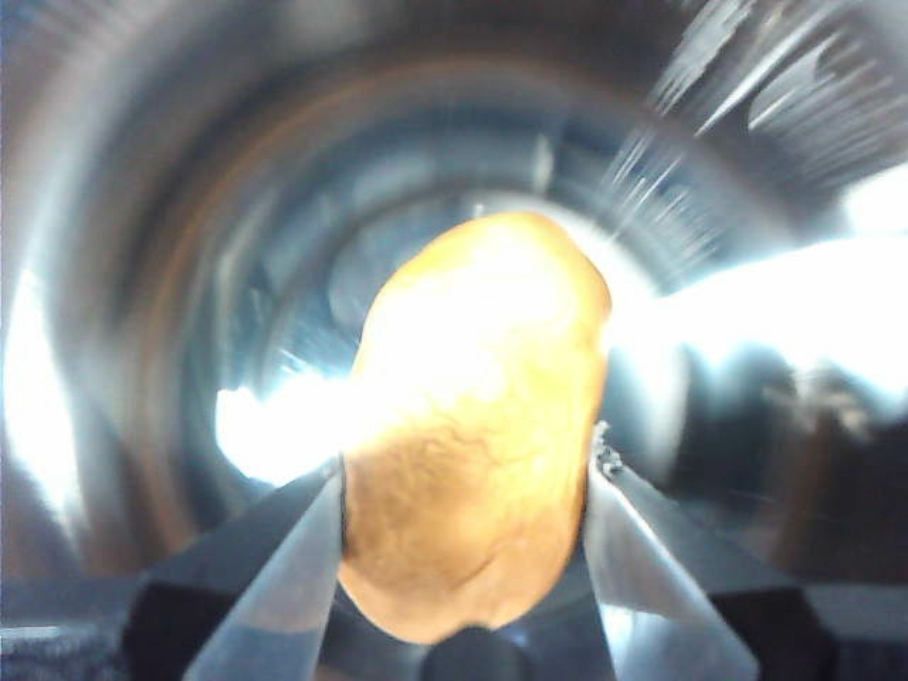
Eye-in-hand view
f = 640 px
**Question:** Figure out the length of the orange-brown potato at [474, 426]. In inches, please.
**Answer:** 3.2

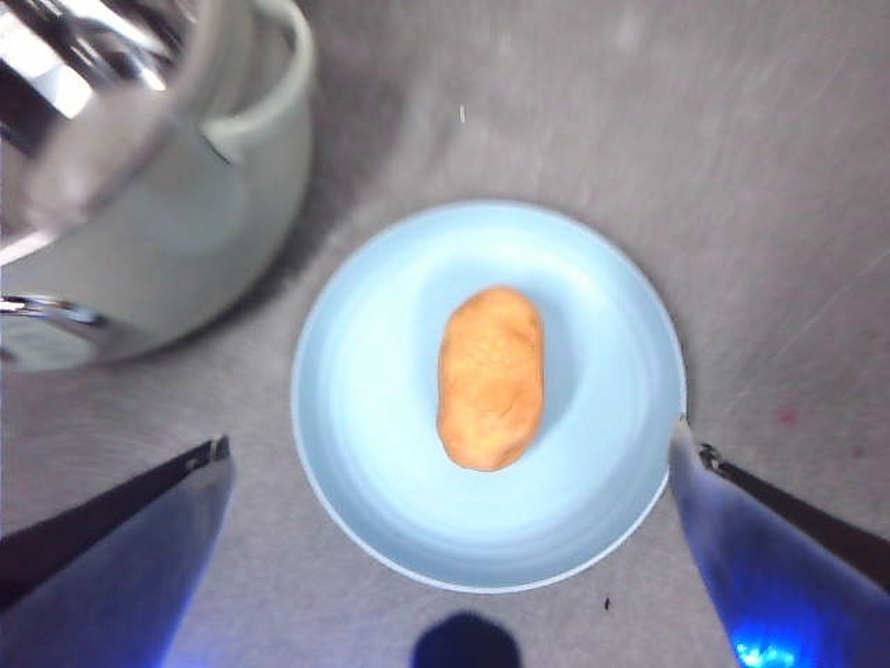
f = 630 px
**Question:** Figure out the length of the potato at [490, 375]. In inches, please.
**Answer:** 3.5

